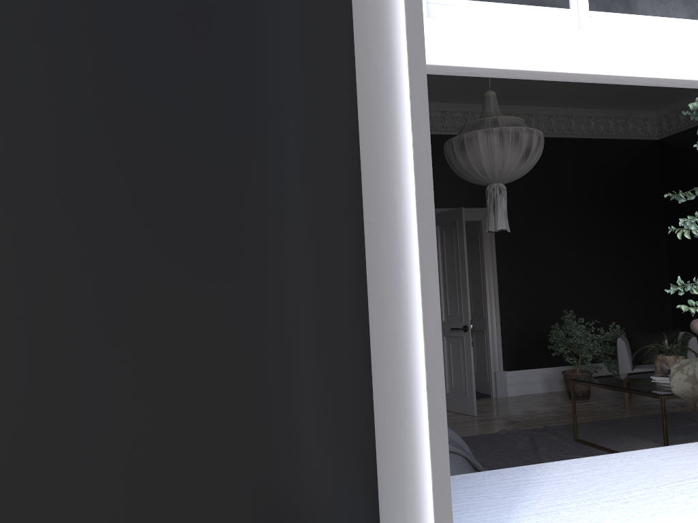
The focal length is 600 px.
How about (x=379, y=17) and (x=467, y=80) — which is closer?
(x=379, y=17)

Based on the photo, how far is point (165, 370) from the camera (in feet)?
3.50

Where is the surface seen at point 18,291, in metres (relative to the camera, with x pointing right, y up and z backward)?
(-0.55, -0.03, -1.01)

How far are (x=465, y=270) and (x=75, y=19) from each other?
20.0 feet

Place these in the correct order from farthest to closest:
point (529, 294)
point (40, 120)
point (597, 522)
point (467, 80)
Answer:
point (529, 294)
point (467, 80)
point (597, 522)
point (40, 120)

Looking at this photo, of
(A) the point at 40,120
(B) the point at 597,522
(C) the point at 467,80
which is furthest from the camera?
(C) the point at 467,80

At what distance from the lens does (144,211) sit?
1073 mm

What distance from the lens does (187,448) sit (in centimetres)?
107

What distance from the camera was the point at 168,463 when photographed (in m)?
1.06

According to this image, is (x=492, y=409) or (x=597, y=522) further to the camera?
(x=492, y=409)

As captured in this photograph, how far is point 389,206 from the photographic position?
103 cm

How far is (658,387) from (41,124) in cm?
484

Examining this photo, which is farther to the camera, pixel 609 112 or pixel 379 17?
pixel 609 112

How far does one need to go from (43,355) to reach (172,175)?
1.24 ft

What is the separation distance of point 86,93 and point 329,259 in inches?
20.5

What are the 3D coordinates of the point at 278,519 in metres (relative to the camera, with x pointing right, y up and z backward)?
(-0.13, -0.45, -1.10)

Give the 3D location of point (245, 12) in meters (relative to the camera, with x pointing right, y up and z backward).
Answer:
(-0.20, 0.49, -1.14)

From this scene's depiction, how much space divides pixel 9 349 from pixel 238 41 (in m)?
0.68

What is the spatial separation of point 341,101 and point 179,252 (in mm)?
427

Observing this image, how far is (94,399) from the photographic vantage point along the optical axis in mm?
1034

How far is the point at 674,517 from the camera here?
1160 millimetres

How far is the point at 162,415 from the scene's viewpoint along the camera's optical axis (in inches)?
41.7

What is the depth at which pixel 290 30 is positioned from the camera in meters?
1.16
